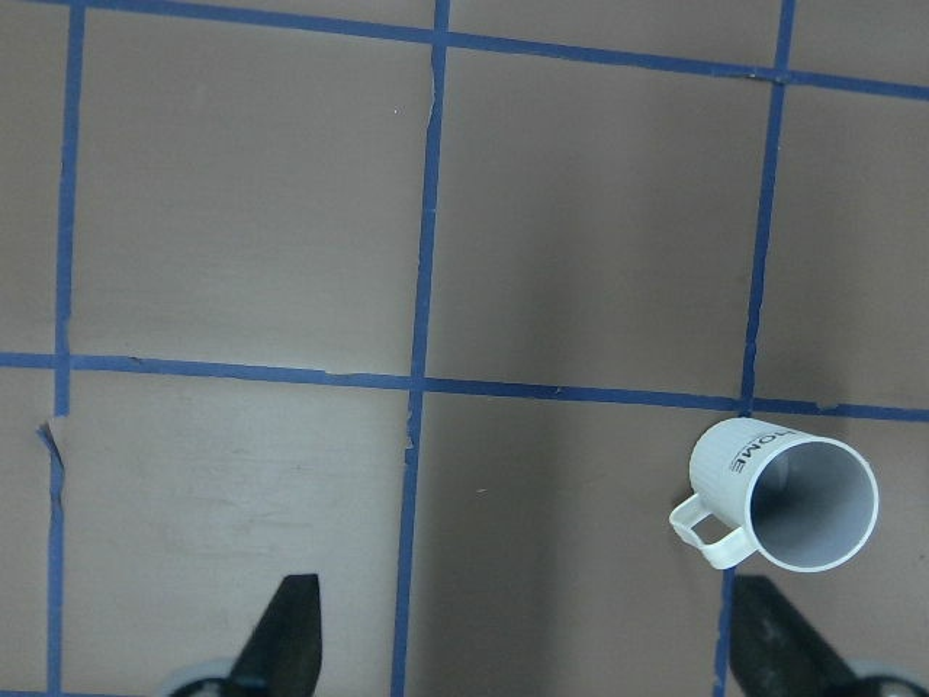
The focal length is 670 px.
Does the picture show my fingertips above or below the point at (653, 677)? Above.
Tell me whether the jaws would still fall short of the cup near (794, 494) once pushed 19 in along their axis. Nope.
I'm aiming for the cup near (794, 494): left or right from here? Right.
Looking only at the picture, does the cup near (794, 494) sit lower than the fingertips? Nope.
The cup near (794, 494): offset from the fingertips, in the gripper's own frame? 8.5 in right, 3.1 in down, 12.2 in forward.
